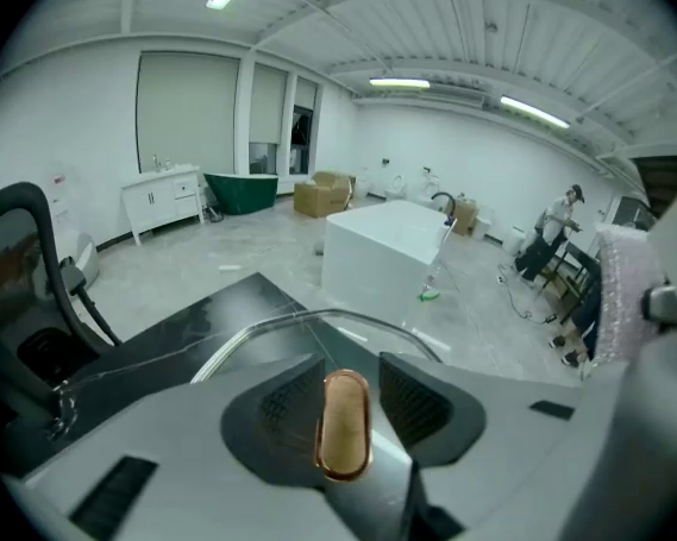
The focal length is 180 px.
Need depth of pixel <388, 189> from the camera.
The camera is 3.77m from pixel <388, 189>.
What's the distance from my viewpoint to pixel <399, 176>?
The camera is 3.78m from pixel <399, 176>.
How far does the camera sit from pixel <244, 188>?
Roughly 2.31m from the viewpoint.
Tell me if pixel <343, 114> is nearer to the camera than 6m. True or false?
true
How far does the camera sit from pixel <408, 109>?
Roughly 3.07m.
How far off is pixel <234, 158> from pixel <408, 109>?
roughly 3.83m
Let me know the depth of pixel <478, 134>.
Somewhere near 2.51m.
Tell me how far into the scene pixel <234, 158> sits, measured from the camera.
The camera is 2.56m from pixel <234, 158>.
